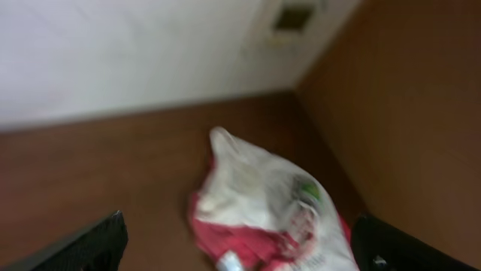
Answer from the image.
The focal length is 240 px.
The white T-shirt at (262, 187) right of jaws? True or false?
True
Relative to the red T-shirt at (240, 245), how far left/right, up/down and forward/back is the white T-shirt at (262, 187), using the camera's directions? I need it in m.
right by 0.038, up by 0.080, forward by 0.045
